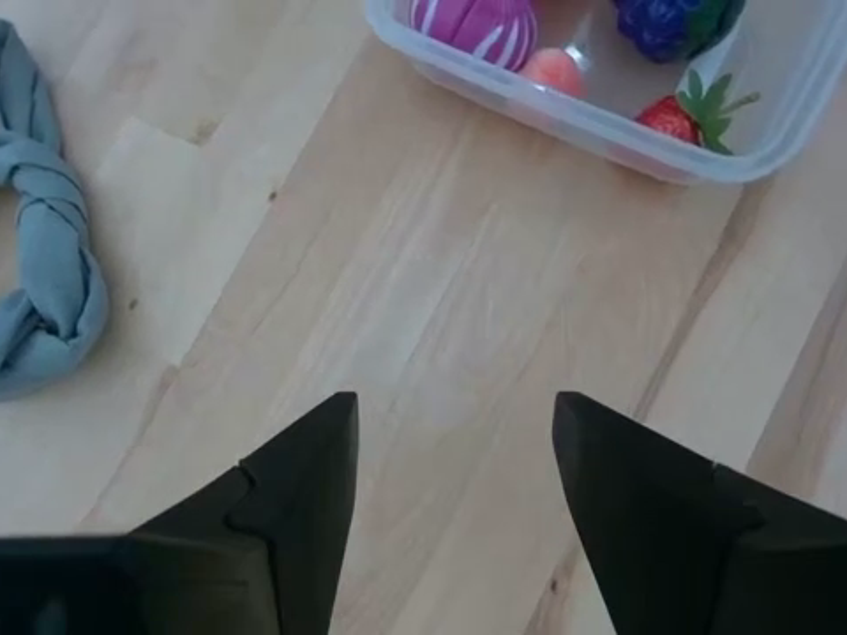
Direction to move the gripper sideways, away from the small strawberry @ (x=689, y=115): left.
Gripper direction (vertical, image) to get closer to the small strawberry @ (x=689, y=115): up.
